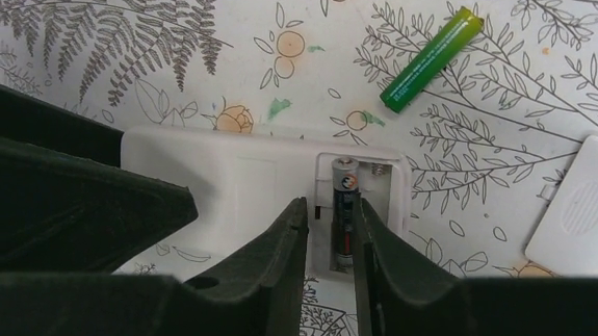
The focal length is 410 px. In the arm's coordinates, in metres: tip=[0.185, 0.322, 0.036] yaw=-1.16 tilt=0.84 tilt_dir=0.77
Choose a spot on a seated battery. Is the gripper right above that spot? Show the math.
Seated battery: at (344, 199)
Spot straight below the gripper: (334, 204)
Offset right in the picture ≈ 0.003 m
Offset up in the picture ≈ 0.003 m
Picture right, in the arm's axes = (cos(yaw), sin(yaw)) = (cos(-1.16), sin(-1.16)) = (0.399, -0.917)
Picture up, in the arm's axes = (-sin(yaw), cos(yaw)) = (0.917, 0.399)
Move = offset right × picture right + offset up × picture up = 0.003 × (0.399, -0.917) + 0.003 × (0.917, 0.399) = (0.004, -0.002) m
New position = tip + move = (0.185, 0.322) + (0.004, -0.002) = (0.189, 0.320) m
Distance to move = √(0.004² + (-0.002)²) = 0.004 m
Lined up (within 0.02 m)? 0.004 < 0.02, so yes
